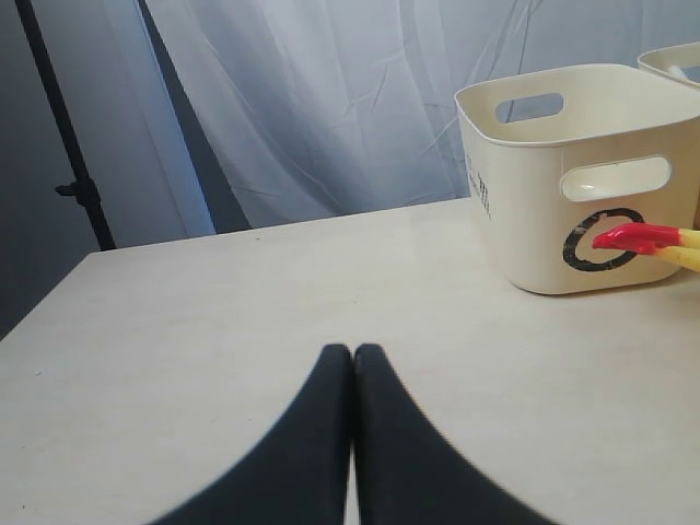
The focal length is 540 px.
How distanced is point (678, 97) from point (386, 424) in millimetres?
494

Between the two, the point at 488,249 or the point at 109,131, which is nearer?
the point at 488,249

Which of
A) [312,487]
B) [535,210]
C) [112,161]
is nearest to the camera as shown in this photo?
[312,487]

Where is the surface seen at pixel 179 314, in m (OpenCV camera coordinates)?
(-0.175, 0.079, 0.561)

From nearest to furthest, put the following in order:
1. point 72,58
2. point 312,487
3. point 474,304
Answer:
point 312,487 → point 474,304 → point 72,58

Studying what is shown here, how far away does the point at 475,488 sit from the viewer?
0.066 m

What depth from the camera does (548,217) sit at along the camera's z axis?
0.426 metres

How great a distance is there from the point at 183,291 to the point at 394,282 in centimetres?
24.1

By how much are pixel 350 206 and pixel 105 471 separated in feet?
2.002

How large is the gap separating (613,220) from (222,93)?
2.168 feet

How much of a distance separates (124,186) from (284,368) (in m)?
0.830

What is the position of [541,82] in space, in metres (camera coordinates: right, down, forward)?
(0.219, -0.176, 0.614)

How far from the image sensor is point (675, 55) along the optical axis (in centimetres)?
60.9

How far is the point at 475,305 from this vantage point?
0.481 m

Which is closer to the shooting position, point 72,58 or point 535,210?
point 535,210

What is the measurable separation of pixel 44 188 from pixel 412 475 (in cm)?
109.4

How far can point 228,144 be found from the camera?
0.946 m

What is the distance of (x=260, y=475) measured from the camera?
2.69 inches

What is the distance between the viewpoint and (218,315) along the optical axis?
1.786 feet

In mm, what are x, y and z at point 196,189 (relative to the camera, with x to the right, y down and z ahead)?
(-303, -97, 1074)

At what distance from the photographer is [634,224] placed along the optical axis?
1.189 ft

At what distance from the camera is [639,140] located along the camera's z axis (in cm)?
38.9

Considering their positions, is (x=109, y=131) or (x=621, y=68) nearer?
(x=621, y=68)
